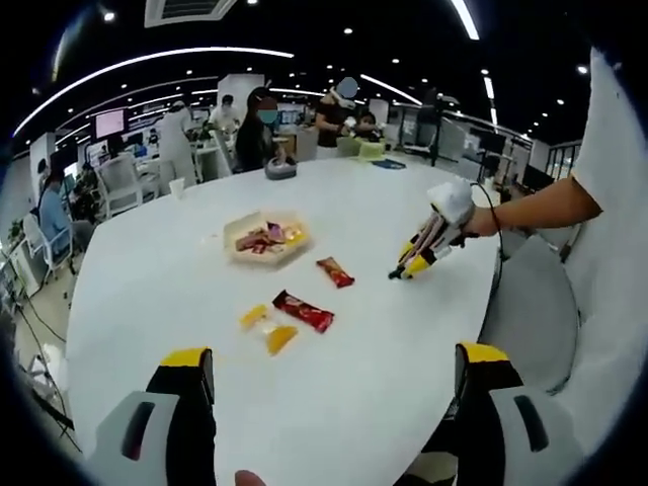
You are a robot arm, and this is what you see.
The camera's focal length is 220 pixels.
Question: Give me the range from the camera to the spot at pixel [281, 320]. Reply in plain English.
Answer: The camera depth at the spot at pixel [281, 320] is 0.349 m.

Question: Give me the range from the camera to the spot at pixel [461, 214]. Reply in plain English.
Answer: The camera depth at the spot at pixel [461, 214] is 0.317 m.

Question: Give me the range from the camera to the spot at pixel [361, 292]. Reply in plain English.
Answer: The camera depth at the spot at pixel [361, 292] is 0.434 m.

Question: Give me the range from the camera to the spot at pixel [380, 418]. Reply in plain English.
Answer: The camera depth at the spot at pixel [380, 418] is 0.200 m.

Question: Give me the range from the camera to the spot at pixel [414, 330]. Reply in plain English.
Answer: The camera depth at the spot at pixel [414, 330] is 0.338 m.

